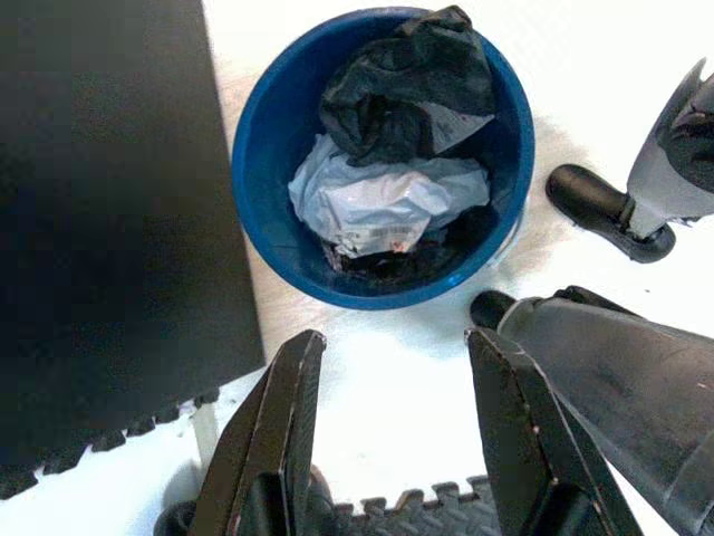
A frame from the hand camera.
Q1. Tell me the distance from the viewpoint to point (x=656, y=312).
a. 51.4 in
b. 23.9 in
A1. b

Q2. i need the depth for point (x=401, y=437)
a. 55.2 in
b. 12.9 in
c. 26.6 in
A2. c

Q3. Point (x=279, y=420): less than 5 in from camera?
a. No
b. Yes
A3. b

Q4. Give the depth of point (x=337, y=407) relative to the camera.
a. 27.4 in
b. 13.2 in
A4. a

Q5. What's the range from the camera to point (x=310, y=151)?
a. 12.5 in
b. 23.6 in
c. 44.6 in
A5. b

Q6. How far away from the viewer does point (x=413, y=241) sit?
a. 21.2 in
b. 10.4 in
A6. a

